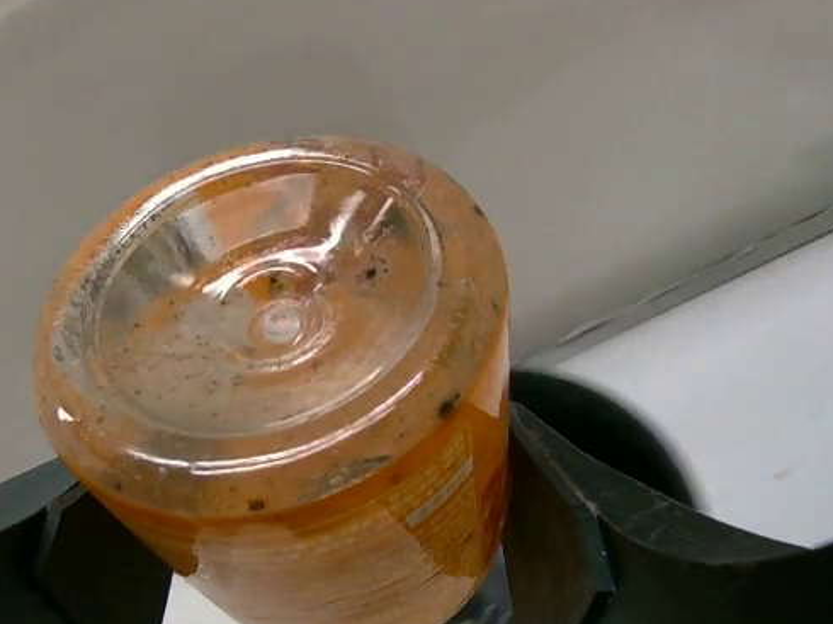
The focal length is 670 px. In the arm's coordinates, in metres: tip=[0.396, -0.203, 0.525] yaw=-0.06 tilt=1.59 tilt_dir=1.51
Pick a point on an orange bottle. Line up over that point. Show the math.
Orange bottle: pixel (271, 349)
Going straight down, the gripper lands at: (342, 413)
Offset right in the picture ≈ 0.009 m (measured in the arm's xy plane; from this camera angle, the point appears left of the landing spot)
Offset up in the picture ≈ -0.024 m (measured in the arm's xy plane; from this camera angle, the point appears above the landing spot)
Picture right, in the arm's axes = (cos(yaw), sin(yaw)) = (cos(-0.06), sin(-0.06)) = (0.998, -0.060)
Picture up, in the arm's axes = (-sin(yaw), cos(yaw)) = (0.060, 0.998)
Move = offset right × picture right + offset up × picture up = 0.009 × (0.998, -0.060) + (-0.024) × (0.060, 0.998) = (0.008, -0.024) m
Goal = tip + move = (0.396, -0.203) + (0.008, -0.024) = (0.404, -0.227) m
Length of the move = √(0.008² + (-0.024)²) = 0.025 m
Lined up before moving (within 0.02 m)? 0.025 ≥ 0.02, so no
